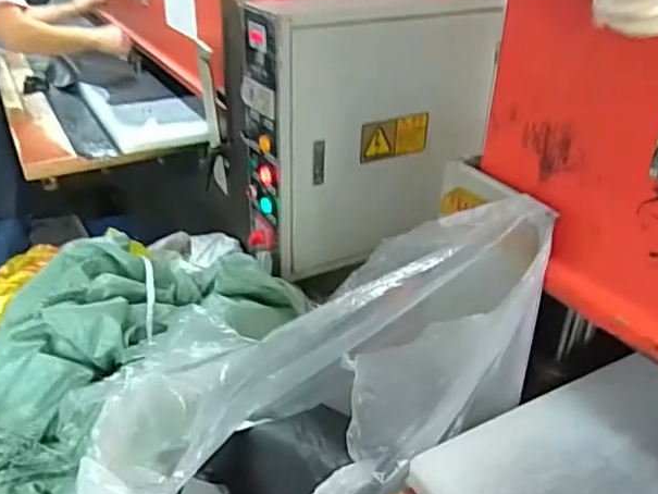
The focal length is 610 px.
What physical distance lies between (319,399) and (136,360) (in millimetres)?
266

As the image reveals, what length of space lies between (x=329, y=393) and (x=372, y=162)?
464 mm

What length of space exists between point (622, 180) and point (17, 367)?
3.076ft

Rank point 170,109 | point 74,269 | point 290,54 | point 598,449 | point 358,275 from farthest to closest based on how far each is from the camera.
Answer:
point 170,109 → point 74,269 → point 290,54 → point 358,275 → point 598,449

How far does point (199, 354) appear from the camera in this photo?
2.524 feet

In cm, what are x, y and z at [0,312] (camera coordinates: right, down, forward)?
(-62.1, 12.4, 114.7)

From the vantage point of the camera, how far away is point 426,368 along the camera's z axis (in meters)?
0.61

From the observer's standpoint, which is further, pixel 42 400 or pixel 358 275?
pixel 42 400

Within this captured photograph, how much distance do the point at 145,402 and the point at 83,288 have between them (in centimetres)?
41.1

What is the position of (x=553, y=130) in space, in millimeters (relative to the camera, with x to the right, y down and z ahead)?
(238, -125, 644)

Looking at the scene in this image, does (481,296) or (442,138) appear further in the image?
(442,138)

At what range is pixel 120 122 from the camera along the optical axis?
148.8 cm

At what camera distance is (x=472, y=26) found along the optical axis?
3.590ft

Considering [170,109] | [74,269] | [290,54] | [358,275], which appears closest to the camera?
[358,275]

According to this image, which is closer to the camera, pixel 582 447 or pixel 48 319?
pixel 582 447

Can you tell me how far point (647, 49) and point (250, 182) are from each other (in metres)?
0.77

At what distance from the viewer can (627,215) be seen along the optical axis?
594 mm

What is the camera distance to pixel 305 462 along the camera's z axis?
0.73 meters

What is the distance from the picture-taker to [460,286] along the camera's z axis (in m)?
0.70

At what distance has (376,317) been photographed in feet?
2.20

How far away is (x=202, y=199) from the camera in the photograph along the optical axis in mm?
1825

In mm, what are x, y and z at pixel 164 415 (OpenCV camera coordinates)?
(-203, 207, 750)

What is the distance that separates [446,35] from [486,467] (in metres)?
0.77
